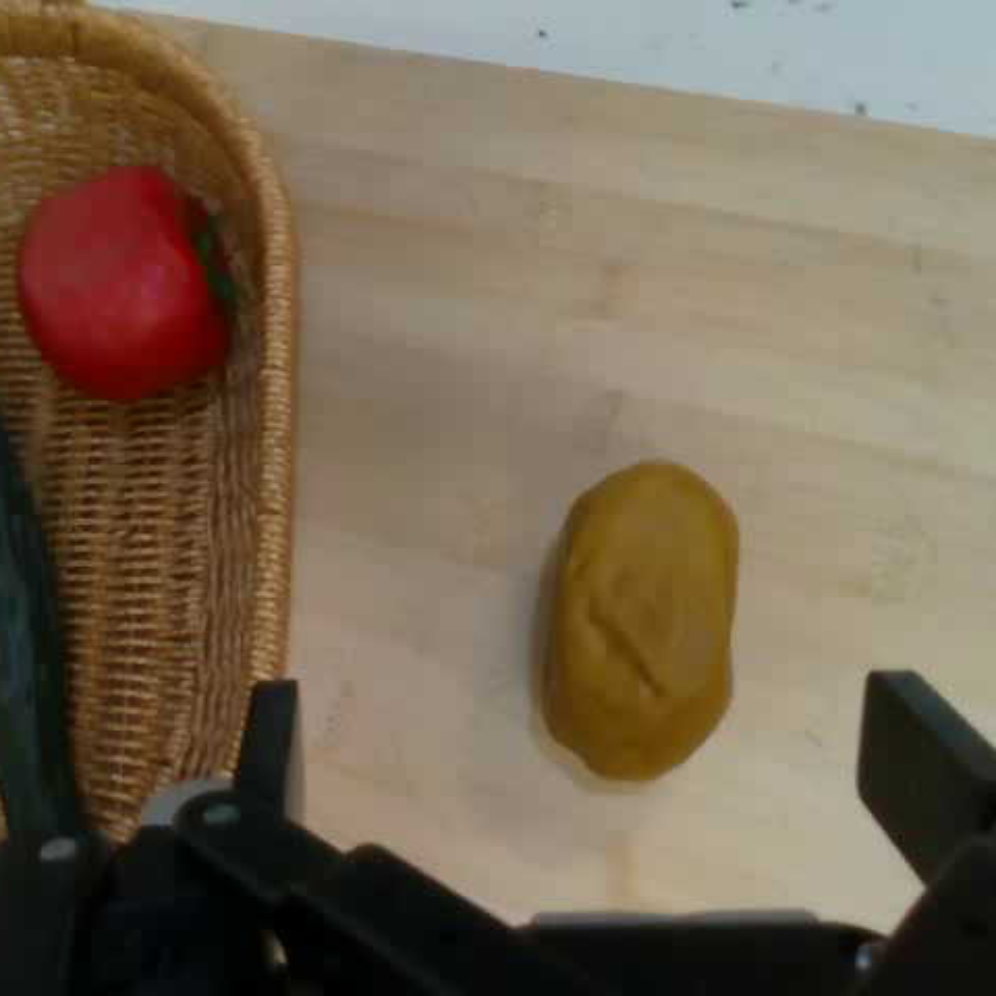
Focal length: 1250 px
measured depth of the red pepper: 39 cm.
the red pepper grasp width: 7 cm.
